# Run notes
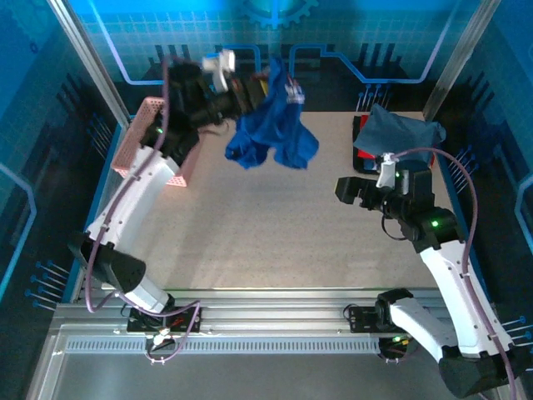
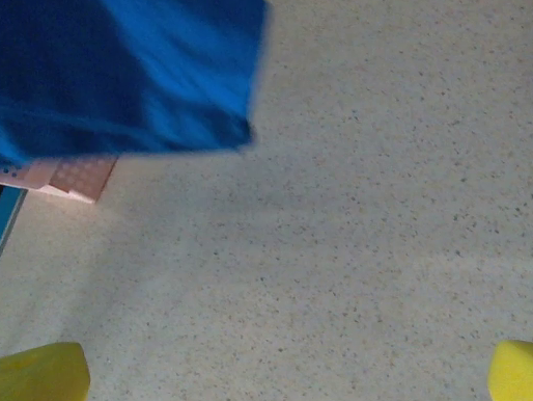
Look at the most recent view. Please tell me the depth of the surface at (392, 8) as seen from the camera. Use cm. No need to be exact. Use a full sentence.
From the lens, the surface at (392, 8) is about 48 centimeters away.
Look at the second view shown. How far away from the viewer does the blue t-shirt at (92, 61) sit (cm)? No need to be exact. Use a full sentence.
Along the camera's viewing axis, the blue t-shirt at (92, 61) is 19 centimeters out.
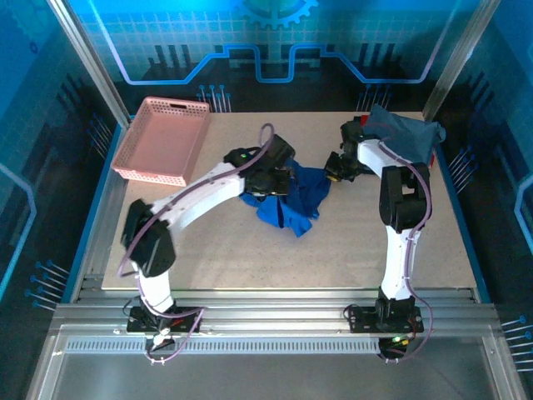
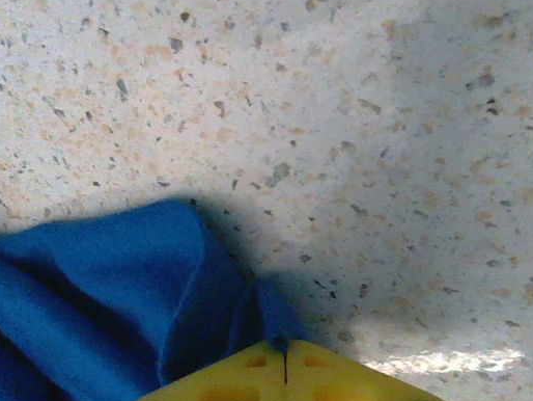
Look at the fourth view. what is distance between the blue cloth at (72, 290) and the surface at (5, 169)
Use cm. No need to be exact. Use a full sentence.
The surface at (5, 169) lies at a distance from the blue cloth at (72, 290) of about 5 centimeters.
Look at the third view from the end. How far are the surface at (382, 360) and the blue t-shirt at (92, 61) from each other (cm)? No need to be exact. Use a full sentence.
The blue t-shirt at (92, 61) lies at a distance from the surface at (382, 360) of about 30 centimeters.
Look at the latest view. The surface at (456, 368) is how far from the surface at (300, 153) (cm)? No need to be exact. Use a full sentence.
The real-world distance between the surface at (300, 153) and the surface at (456, 368) is approximately 6 centimeters.
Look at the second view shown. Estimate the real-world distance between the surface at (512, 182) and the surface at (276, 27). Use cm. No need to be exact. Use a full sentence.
The surface at (512, 182) and the surface at (276, 27) sit about 38 centimeters from each other.
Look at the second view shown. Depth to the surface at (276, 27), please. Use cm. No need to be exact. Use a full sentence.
Looking through the camera, the surface at (276, 27) is about 57 centimeters away.
